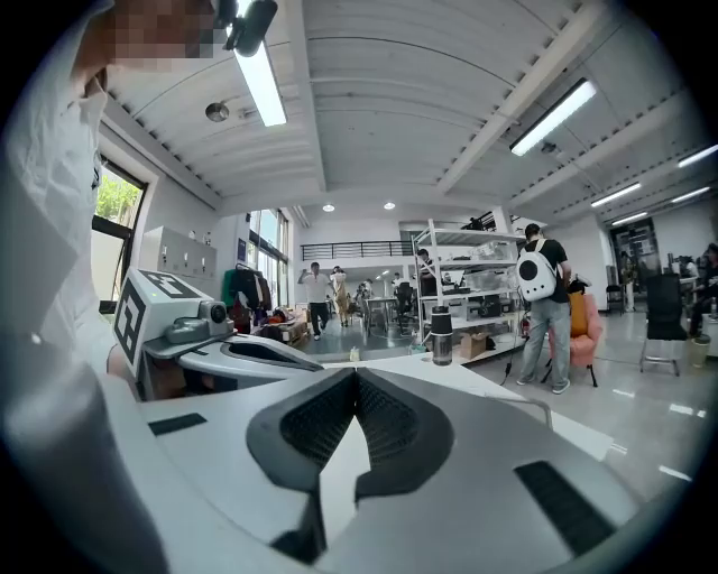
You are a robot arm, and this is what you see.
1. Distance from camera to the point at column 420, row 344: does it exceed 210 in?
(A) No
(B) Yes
(A)
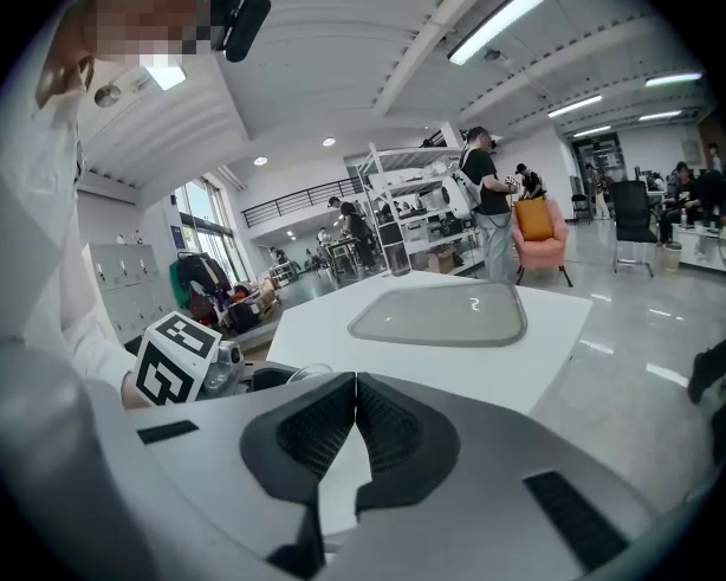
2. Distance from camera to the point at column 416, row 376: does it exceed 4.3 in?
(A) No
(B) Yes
(B)
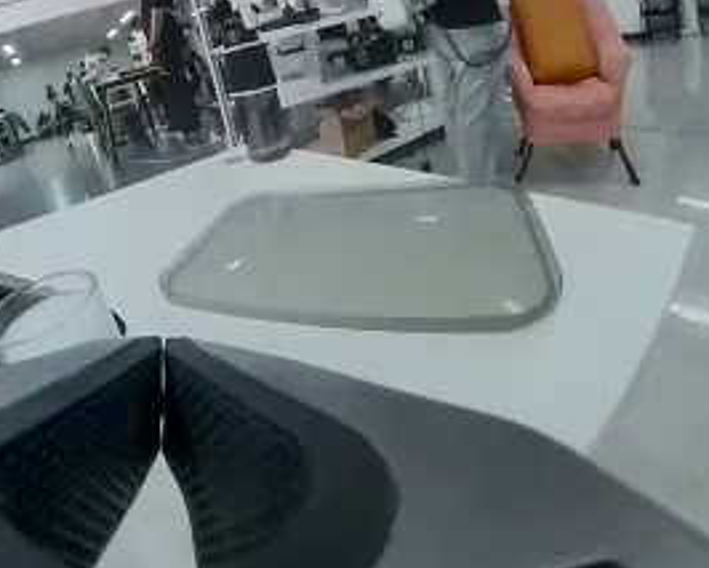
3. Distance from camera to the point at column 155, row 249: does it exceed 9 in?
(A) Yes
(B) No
(A)
